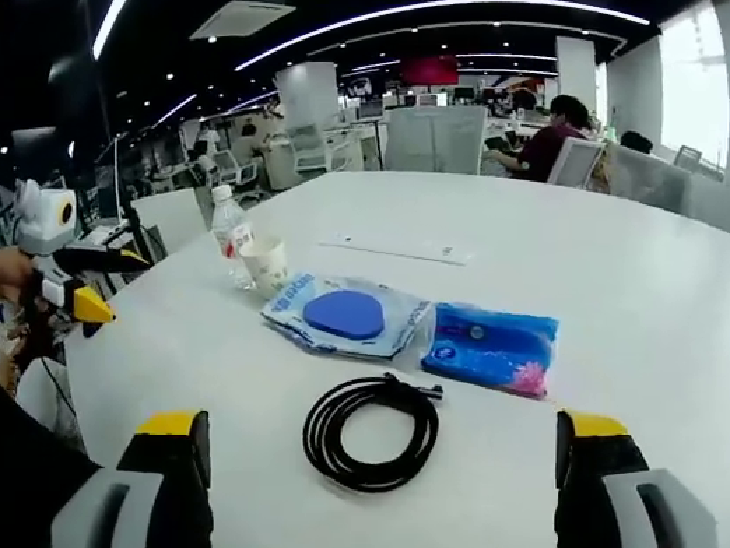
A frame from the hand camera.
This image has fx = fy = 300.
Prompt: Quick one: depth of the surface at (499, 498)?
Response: ~17.0 cm

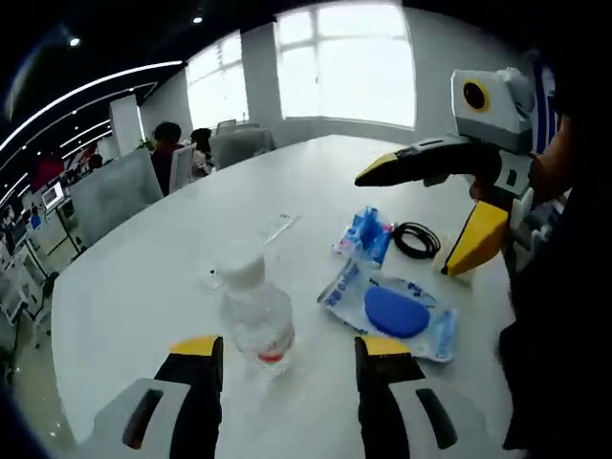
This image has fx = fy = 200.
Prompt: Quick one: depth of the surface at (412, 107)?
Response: ~155.6 cm

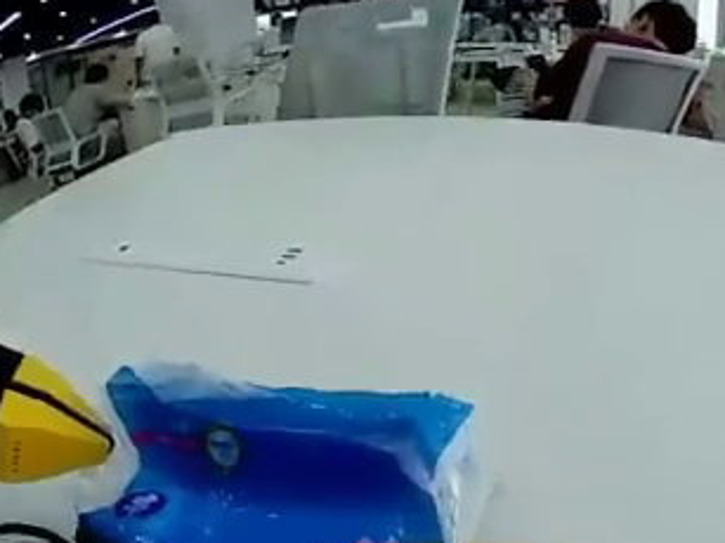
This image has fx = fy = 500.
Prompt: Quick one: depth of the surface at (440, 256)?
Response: ~36.7 cm

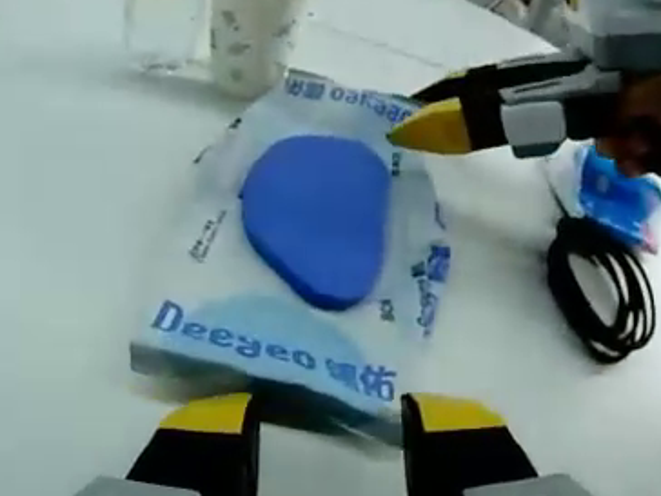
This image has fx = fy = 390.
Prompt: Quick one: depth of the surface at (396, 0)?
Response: ~47.9 cm

